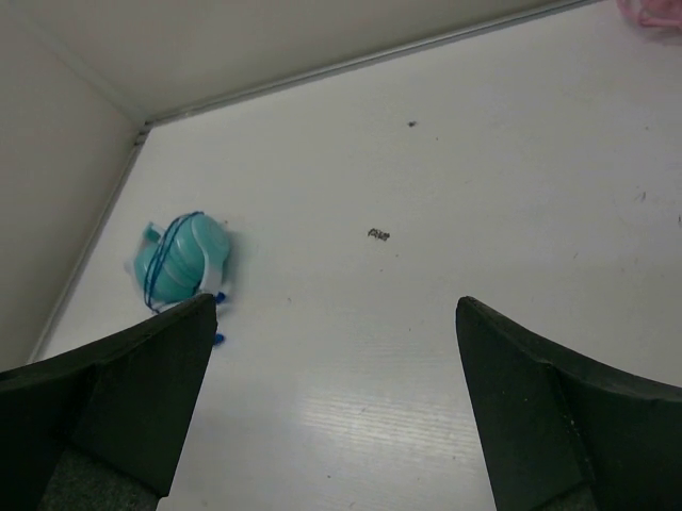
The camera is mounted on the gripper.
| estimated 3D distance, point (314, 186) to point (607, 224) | 14 inches |
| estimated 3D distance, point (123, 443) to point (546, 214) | 16 inches |
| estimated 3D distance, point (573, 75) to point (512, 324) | 19 inches |
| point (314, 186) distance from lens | 22 inches |
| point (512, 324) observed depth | 5 inches |
